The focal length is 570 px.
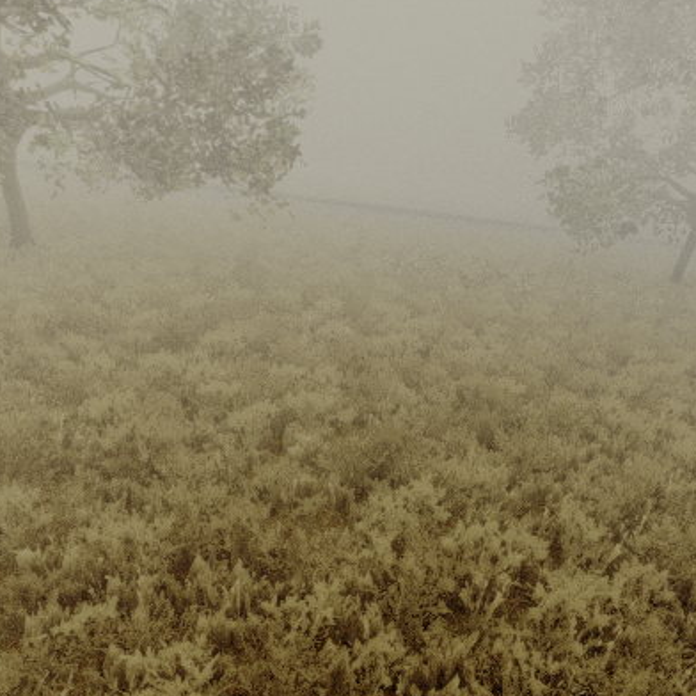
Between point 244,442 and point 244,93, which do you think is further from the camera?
point 244,93

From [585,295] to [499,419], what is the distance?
10610mm

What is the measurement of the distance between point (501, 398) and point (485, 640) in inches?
174

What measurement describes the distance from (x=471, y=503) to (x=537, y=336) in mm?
6643

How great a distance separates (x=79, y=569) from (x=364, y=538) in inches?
91.6

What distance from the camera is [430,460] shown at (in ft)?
19.3

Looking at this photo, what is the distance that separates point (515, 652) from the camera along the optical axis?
351cm

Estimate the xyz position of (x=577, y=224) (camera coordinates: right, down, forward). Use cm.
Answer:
(899, -469, 2212)

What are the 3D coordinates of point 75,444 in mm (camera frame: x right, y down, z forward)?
(-2801, 1035, 6042)

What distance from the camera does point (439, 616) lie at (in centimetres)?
412

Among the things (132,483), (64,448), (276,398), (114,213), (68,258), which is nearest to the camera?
(132,483)

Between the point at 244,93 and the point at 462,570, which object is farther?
the point at 244,93

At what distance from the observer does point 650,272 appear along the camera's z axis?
2458cm

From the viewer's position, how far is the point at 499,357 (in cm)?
1032

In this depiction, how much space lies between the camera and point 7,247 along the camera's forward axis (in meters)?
14.5

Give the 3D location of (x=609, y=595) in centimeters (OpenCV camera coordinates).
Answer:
(208, 196, 415)

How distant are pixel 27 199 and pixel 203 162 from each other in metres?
10.9

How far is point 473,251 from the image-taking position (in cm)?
2431

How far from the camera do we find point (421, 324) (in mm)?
11026

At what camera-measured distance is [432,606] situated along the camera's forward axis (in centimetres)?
431

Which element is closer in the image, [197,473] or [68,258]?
[197,473]

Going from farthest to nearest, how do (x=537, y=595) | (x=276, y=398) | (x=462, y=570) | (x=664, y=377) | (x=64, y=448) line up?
(x=664, y=377) → (x=276, y=398) → (x=64, y=448) → (x=462, y=570) → (x=537, y=595)
